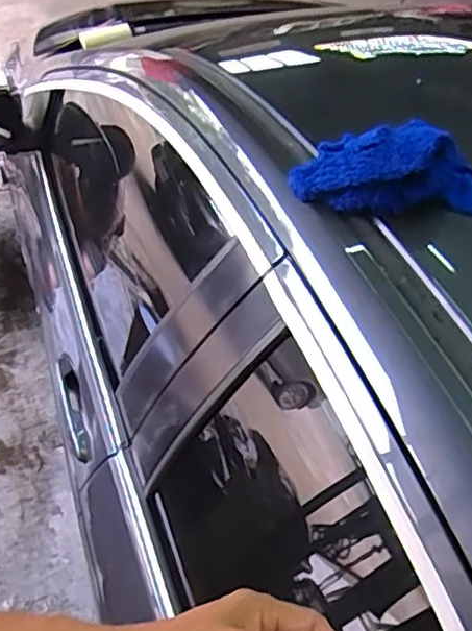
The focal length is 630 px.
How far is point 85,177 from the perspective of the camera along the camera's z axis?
79.88 inches

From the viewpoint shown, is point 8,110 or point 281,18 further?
point 8,110

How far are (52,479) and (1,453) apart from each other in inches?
8.37

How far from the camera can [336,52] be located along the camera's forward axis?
1.269m

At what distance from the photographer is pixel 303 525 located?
181.7cm

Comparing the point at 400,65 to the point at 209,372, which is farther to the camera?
the point at 400,65

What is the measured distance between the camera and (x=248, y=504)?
6.293 ft

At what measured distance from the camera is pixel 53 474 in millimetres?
2027

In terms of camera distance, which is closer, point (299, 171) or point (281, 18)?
point (299, 171)

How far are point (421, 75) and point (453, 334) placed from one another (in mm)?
948

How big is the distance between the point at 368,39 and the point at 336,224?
0.792 m

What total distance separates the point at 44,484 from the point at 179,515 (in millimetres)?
445

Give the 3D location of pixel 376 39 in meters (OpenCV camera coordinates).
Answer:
(0.286, -0.561, 1.314)

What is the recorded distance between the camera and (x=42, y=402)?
2200 millimetres

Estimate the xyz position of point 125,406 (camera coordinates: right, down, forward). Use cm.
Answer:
(-17.6, 14.4, 99.8)

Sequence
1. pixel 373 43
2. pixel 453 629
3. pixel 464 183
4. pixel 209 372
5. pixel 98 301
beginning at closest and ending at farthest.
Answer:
pixel 453 629, pixel 464 183, pixel 209 372, pixel 373 43, pixel 98 301

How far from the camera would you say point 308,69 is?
1.304 meters

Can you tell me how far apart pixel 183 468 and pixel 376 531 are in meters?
0.663

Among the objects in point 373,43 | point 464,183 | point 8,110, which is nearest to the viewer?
point 464,183

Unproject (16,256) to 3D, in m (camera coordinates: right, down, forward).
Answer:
(-0.927, -0.249, 2.671)

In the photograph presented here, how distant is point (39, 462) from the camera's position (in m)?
2.062

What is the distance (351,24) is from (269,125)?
58.5 centimetres

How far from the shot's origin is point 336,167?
674 millimetres
